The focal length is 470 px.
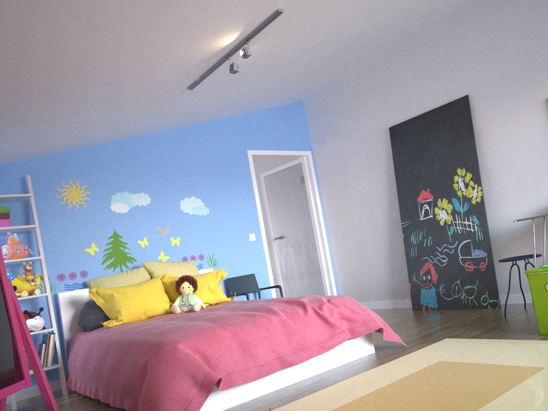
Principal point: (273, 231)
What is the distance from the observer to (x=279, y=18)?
303 centimetres

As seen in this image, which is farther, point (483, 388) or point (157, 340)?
point (157, 340)

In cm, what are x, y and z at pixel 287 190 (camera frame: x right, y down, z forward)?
(18, -57, 659)

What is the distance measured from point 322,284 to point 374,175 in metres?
1.61

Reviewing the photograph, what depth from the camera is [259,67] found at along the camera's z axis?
13.0 feet

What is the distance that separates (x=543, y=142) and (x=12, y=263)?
4579 millimetres

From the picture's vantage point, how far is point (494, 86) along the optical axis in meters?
4.35

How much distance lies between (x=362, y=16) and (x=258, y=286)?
3035 mm

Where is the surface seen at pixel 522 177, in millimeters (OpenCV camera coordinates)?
(2219, -479, 4230)

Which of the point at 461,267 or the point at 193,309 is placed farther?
the point at 461,267

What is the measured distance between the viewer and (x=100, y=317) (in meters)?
3.92

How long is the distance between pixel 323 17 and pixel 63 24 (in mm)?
1852

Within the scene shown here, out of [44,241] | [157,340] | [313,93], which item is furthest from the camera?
[313,93]

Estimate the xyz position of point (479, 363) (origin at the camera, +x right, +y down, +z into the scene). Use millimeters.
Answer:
(1134, 725, 2612)

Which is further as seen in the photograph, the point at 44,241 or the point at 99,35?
the point at 44,241

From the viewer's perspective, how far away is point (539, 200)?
4139 mm

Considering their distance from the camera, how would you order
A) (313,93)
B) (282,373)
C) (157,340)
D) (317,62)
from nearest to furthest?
(157,340)
(282,373)
(317,62)
(313,93)

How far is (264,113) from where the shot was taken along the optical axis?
19.4 ft

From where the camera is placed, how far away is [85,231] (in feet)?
14.4

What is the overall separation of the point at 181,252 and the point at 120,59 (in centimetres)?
250

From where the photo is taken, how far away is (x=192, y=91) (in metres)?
3.97

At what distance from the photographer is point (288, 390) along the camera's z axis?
2743mm

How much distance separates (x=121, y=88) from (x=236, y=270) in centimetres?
257
